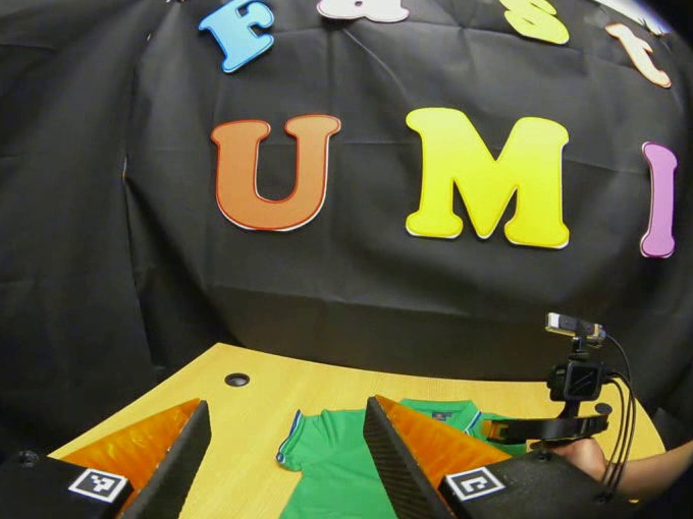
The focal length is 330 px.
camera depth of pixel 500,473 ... 6.6 cm
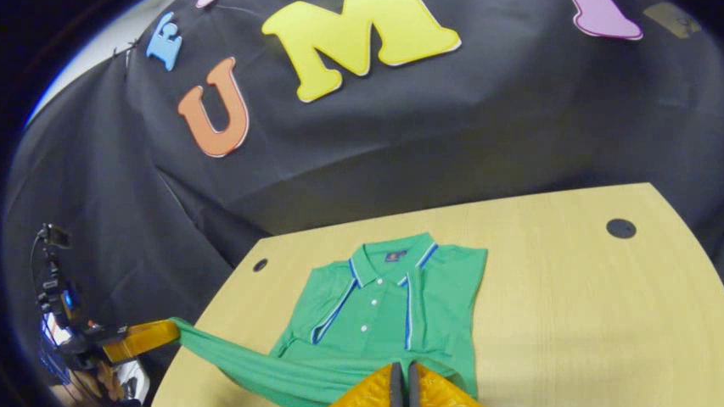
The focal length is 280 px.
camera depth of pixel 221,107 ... 63.9 cm
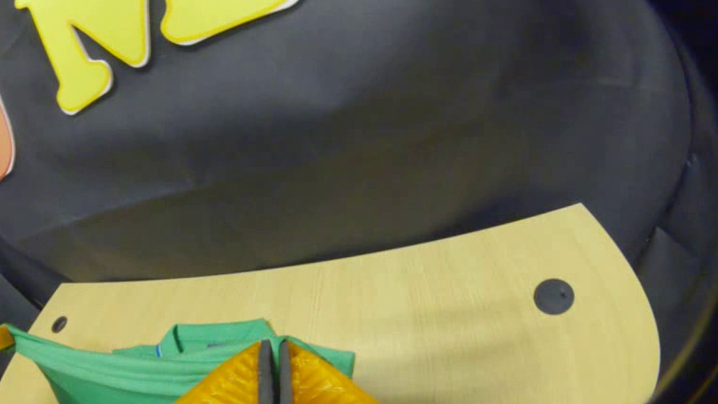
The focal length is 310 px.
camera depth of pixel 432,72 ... 27.0 cm
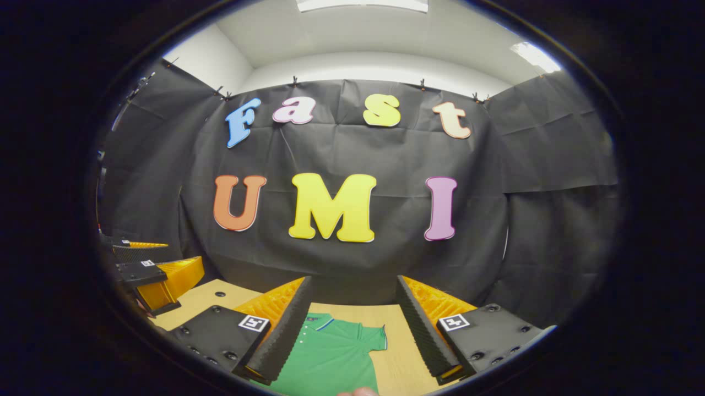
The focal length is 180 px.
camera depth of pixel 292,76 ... 89.4 cm
